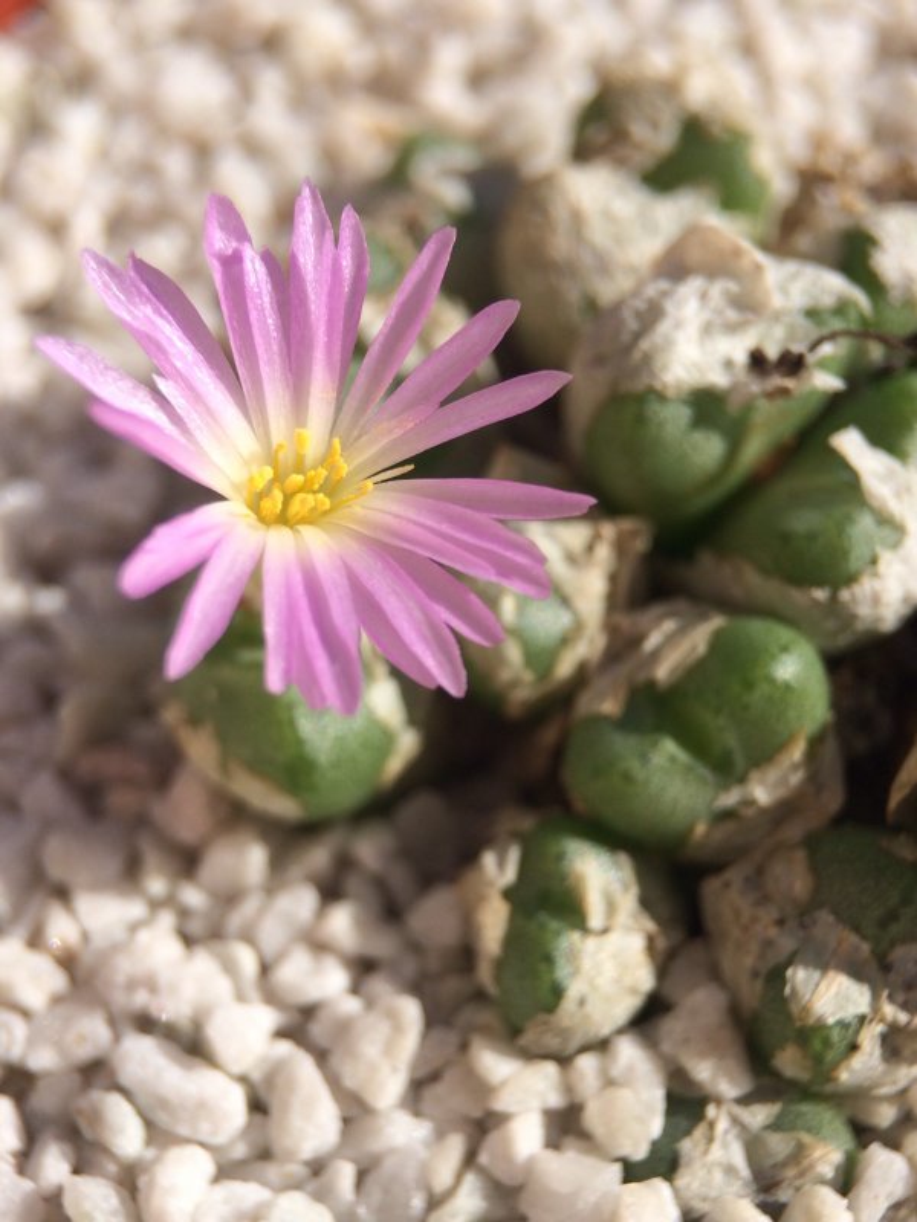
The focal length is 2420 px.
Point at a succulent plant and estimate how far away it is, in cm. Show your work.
Pixel: (703, 733)
Opposite edges: (566, 752), (829, 718)
Apparent span = √((829 - 566)² + (752 - 718)²) = 265 px
Actual span ≈ 1.1 cm
Distance = focal length · actual span / apparent span = 2420 · 1.1 / 265 = 10.0 cm
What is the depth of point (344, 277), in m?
0.093
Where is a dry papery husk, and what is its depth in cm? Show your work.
Pixel: (705, 327)
Opposite edges: (573, 373), (845, 278)
Apparent span = √((845 - 573)² + (373 - 278)²) = 288 px
Actual span ≈ 1.2 cm
Distance = focal length · actual span / apparent span = 2420 · 1.2 / 288 = 10.1 cm
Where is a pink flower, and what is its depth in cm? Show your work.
Pixel: (318, 459)
Opposite edges: (208, 206), (460, 692)
Apparent span = √((460 - 208)² + (692 - 206)²) = 547 px
Actual span ≈ 2.1 cm
Distance = focal length · actual span / apparent span = 2420 · 2.1 / 547 = 9.3 cm
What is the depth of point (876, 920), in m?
0.098
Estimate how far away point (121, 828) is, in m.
0.111
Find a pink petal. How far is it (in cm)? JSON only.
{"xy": [234, 300], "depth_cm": 9.2}
